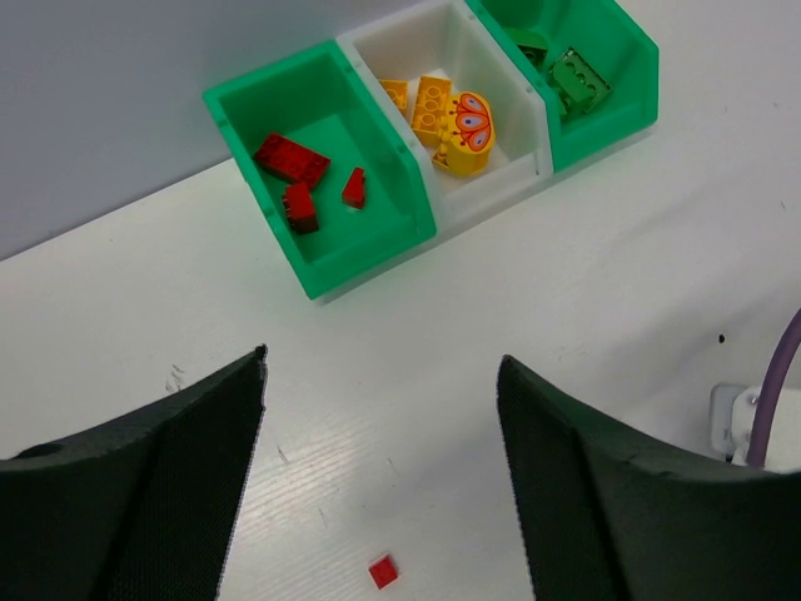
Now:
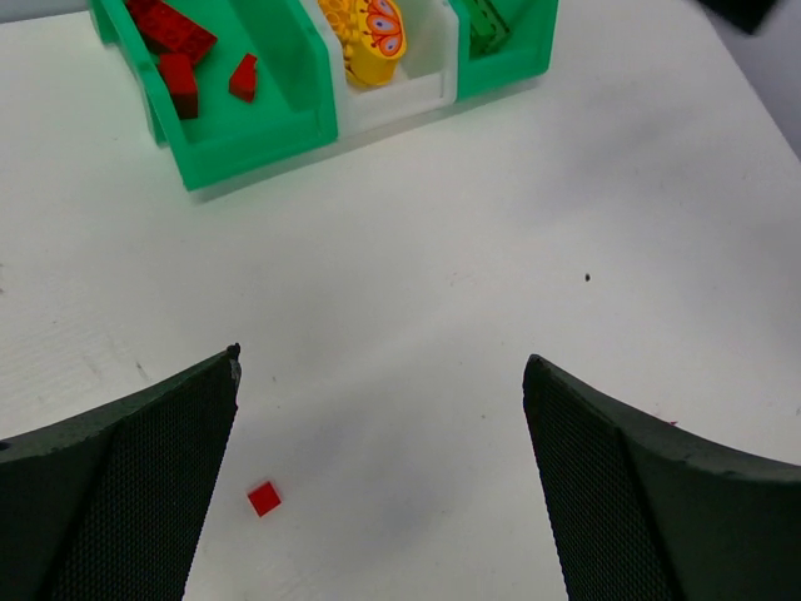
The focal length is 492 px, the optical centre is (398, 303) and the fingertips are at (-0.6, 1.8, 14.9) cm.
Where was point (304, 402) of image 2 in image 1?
[417, 481]
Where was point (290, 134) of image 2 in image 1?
[392, 239]
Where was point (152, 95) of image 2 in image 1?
[275, 232]
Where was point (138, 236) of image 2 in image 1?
[275, 339]
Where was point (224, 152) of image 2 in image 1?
[336, 264]
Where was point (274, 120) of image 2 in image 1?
[376, 230]
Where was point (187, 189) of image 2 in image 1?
[309, 298]
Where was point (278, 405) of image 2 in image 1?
[393, 483]
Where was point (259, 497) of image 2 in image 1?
[379, 571]
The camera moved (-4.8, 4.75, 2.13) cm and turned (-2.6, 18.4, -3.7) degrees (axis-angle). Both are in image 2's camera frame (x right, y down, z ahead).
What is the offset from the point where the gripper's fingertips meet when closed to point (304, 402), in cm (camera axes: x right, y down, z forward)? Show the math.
Match in image 1: (417, 481)
Lens distortion: small
Corrected for the turn = (417, 481) rotated by (2.6, -18.4, 3.7) degrees = (245, 459)
Shift in x = 245 − 304 = -59 px
Pixels from centre = 245 − 398 = -153 px
Depth = (focal length × move right − pixels from centre × move ahead) / shift = (492 × (-4.8) − (-153) × 2.13) / (-59) = (-2361.6 − (-325.89)) / (-59) = -2035.71 / (-59) = 34.5 cm
Right of the camera = (x − centre x) × depth / focal length = (304 − 398) × 34.5 / 492 = -6.6 cm
Down from the camera = (y − centre y) × depth / focal length = (402 − 303) × 34.5 / 492 = 6.9 cm
From the fingertips = (right, down, depth) − fingertips = (-6.6, 6.9, 34.5) − (-0.6, 1.8, 14.9) = (-6.0, 5.1, 19.6) cm
Between the fingers? no
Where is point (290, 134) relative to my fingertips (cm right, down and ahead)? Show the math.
Match in image 1: (392, 239)
Lens distortion: small
Corrected for the turn = (392, 239) rotated by (2.6, -18.4, 3.7) degrees = (232, 206)
Shift in y = 206 − 134 = 72 px
Pixels from centre = 206 − 303 = -97 px
Depth = (focal length × move down − pixels from centre × move ahead) / shift = (492 × 4.75 − (-97) × 2.13) / 72 = (2337 − (-206.61)) / 72 = 2543.61 / 72 = 35.3 cm
Right of the camera = (x − centre x) × depth / focal length = (290 − 398) × 35.3 / 492 = -7.7 cm
Down from the camera = (y − centre y) × depth / focal length = (134 − 303) × 35.3 / 492 = -12.1 cm
From the fingertips = (right, down, depth) − fingertips = (-7.7, -12.1, 35.3) − (-0.6, 1.8, 14.9) = (-7.1, -13.9, 20.4) cm
Between the fingers? no
